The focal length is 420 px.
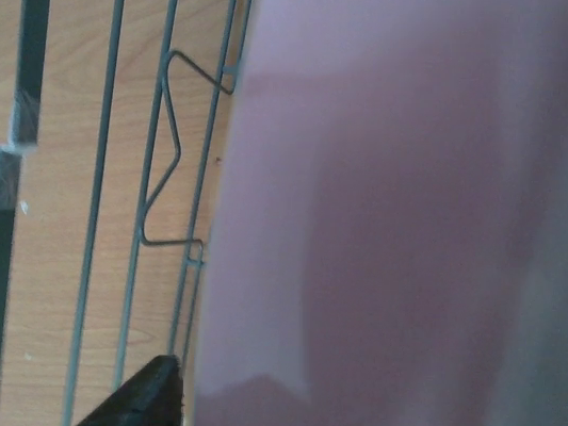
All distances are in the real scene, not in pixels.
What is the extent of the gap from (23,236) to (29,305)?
0.049m

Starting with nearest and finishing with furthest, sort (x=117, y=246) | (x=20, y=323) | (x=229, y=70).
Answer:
1. (x=229, y=70)
2. (x=117, y=246)
3. (x=20, y=323)

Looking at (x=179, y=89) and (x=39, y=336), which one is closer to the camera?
(x=179, y=89)

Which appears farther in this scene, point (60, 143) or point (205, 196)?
point (60, 143)

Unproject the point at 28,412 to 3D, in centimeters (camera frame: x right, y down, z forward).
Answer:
(-18.5, 14.5, 28.3)

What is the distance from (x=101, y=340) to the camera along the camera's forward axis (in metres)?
0.264

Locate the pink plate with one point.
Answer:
(401, 238)

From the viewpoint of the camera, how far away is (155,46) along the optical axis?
0.253m

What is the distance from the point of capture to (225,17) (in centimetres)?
23.9

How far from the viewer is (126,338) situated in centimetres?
25.3

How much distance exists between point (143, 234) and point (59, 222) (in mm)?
71

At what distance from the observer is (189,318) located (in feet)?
0.805

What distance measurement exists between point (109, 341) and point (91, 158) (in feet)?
0.396

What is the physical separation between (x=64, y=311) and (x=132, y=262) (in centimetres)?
6.9

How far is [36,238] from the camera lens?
0.920 feet

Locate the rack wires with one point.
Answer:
(97, 184)

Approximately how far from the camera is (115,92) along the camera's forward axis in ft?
0.856

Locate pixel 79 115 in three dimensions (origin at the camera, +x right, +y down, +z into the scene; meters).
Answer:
(-0.136, -0.065, 0.270)

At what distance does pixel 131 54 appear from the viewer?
257 mm
